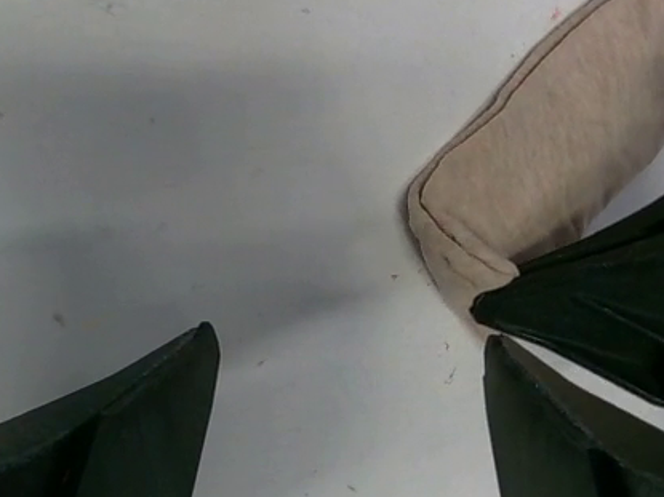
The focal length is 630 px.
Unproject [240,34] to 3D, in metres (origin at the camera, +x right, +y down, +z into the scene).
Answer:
(-0.024, -0.058, 0.172)

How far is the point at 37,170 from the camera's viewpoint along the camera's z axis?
0.501 feet

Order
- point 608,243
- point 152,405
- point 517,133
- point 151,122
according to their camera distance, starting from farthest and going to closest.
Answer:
point 517,133
point 608,243
point 151,122
point 152,405

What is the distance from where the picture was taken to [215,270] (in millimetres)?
183

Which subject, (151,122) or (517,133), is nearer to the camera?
(151,122)

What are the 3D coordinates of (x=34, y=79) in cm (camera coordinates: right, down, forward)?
(-6.8, -3.9, 14.8)

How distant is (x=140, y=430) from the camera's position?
0.338ft

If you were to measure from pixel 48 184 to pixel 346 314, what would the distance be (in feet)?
0.33

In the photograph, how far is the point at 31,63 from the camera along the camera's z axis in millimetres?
147

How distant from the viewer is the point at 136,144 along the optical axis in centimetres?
16.4

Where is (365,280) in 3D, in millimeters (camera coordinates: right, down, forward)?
(12, 11, 214)

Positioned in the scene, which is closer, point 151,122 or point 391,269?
point 151,122

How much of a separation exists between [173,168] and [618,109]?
0.20 meters

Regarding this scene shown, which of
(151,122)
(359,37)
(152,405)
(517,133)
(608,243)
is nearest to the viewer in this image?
(152,405)

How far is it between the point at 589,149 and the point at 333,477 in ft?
0.55

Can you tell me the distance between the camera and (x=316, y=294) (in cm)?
20.5

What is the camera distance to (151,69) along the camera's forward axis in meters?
0.16

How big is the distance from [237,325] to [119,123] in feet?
0.22

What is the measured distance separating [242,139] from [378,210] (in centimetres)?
5.4

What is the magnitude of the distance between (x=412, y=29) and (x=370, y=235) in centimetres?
6.8

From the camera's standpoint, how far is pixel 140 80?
16.1cm

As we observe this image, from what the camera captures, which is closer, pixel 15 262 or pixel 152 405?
pixel 152 405

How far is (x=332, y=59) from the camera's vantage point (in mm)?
188
